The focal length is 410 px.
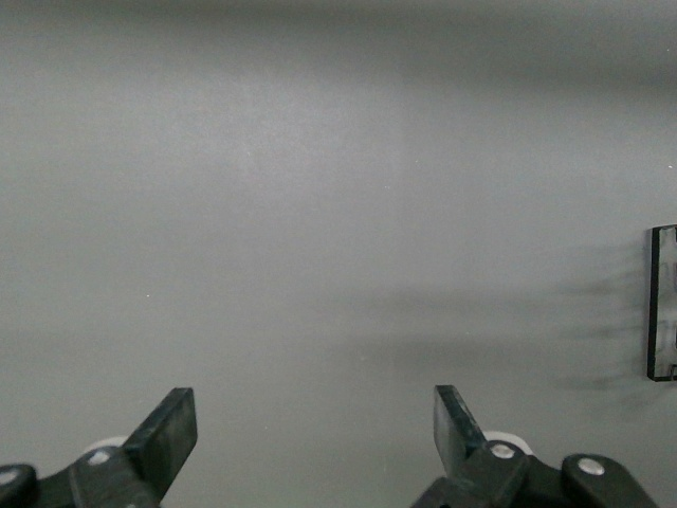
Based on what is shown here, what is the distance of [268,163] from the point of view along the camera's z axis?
0.563 meters

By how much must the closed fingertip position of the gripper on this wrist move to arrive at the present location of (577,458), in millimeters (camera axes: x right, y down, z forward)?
(67, -14, -66)

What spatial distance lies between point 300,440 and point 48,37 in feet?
2.180

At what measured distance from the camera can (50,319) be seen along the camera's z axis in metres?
0.599

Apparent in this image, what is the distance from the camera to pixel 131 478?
3.68 inches

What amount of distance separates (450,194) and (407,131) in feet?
0.338

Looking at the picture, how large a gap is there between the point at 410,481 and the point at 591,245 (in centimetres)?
44.3

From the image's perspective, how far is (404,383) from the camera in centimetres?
60.7

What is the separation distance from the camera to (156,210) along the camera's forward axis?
22.59 inches

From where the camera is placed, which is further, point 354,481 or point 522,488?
point 354,481

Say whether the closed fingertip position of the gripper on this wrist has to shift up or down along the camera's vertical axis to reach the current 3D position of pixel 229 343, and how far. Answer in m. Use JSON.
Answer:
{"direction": "down", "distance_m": 0.062}

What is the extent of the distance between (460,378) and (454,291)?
13.2 centimetres

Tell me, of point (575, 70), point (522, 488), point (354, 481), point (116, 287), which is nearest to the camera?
point (522, 488)

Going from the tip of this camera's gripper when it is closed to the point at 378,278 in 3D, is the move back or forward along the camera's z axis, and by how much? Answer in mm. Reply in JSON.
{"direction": "forward", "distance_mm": 420}

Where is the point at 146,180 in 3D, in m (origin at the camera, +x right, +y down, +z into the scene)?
(-0.272, -0.109, 0.568)

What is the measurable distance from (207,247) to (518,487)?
543 millimetres

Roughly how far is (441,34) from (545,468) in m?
0.560

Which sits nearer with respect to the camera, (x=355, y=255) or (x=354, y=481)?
(x=355, y=255)

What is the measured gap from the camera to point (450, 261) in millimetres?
580

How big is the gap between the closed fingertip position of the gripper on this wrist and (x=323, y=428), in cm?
49.6

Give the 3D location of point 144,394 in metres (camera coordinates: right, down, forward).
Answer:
(-0.298, 0.205, 0.615)

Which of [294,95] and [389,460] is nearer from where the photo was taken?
[294,95]

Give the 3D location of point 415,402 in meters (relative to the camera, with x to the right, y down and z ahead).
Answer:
(0.110, 0.216, 0.612)

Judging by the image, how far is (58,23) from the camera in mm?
539

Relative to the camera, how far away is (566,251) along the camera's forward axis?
0.577m

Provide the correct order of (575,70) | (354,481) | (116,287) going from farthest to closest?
(354,481) > (116,287) > (575,70)

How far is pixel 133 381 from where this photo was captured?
612mm
